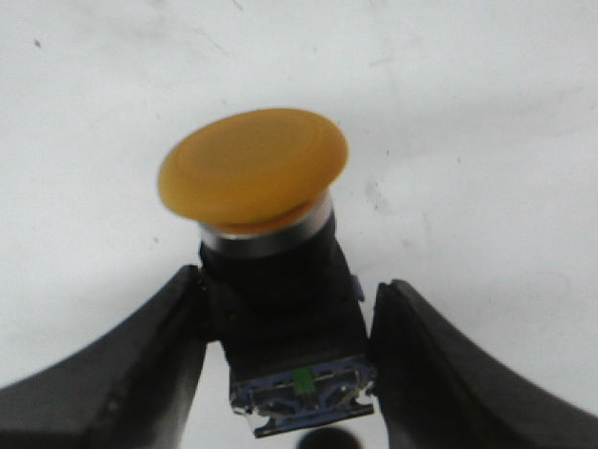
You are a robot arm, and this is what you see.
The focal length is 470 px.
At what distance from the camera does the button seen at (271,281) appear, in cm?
10.5 centimetres
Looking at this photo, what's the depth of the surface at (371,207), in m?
0.189 metres
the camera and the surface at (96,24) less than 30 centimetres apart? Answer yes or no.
yes
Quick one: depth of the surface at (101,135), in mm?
181 millimetres
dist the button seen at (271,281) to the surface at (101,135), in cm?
11.4 centimetres
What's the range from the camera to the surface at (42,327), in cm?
18.9 centimetres
